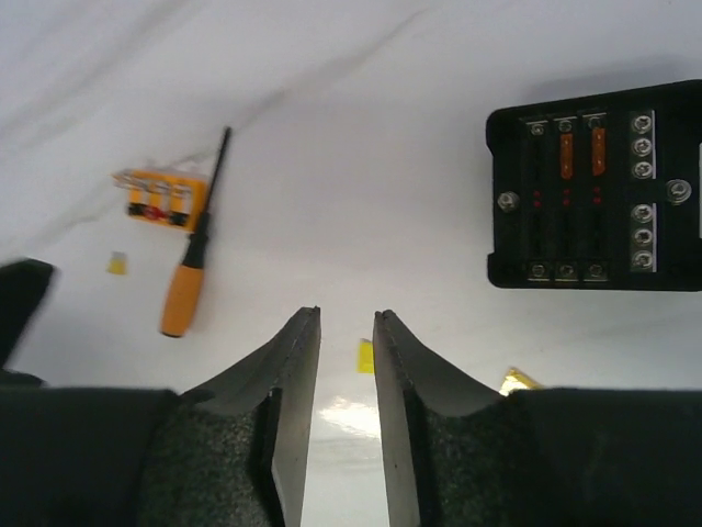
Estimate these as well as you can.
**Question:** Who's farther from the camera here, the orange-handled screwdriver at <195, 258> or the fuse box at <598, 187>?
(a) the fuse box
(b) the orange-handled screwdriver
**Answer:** b

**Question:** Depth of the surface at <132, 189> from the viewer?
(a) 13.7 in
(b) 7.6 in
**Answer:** a

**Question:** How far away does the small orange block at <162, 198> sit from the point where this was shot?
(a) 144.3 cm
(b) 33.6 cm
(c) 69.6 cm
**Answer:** b

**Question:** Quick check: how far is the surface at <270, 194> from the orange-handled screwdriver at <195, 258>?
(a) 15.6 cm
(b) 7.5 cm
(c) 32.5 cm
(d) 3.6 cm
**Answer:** b

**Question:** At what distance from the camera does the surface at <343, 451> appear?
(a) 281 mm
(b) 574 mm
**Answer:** a

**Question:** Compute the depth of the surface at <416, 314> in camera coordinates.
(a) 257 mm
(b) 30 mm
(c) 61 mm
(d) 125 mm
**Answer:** a

